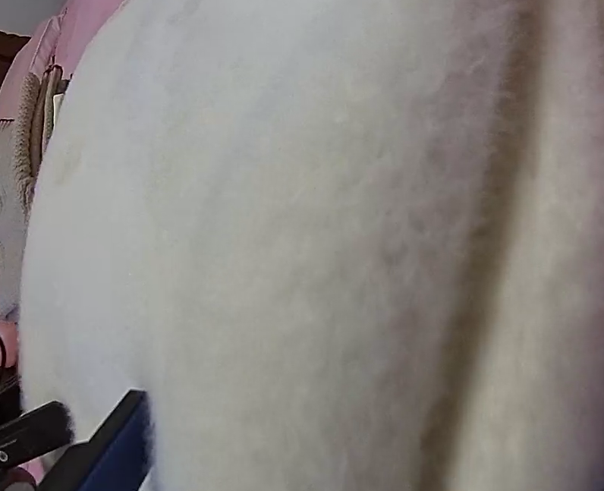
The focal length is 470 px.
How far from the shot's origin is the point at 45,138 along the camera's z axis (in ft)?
1.633

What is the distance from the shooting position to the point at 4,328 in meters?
0.929

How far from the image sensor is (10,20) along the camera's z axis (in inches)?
66.76

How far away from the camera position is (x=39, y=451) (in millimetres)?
143

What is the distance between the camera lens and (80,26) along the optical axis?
3.184ft
